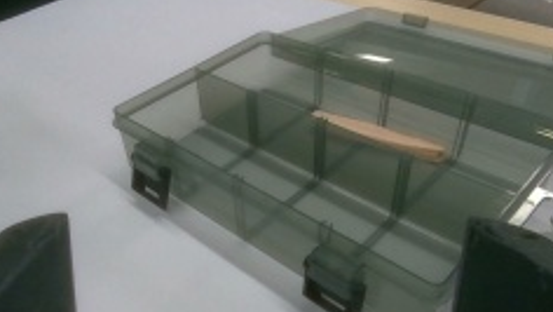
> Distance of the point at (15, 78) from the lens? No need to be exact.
16 inches
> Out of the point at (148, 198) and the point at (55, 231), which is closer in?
the point at (55, 231)
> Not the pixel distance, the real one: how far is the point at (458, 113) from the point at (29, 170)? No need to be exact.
10 inches
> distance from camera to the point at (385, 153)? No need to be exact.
11 inches
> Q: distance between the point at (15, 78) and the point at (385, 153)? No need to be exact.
12 inches
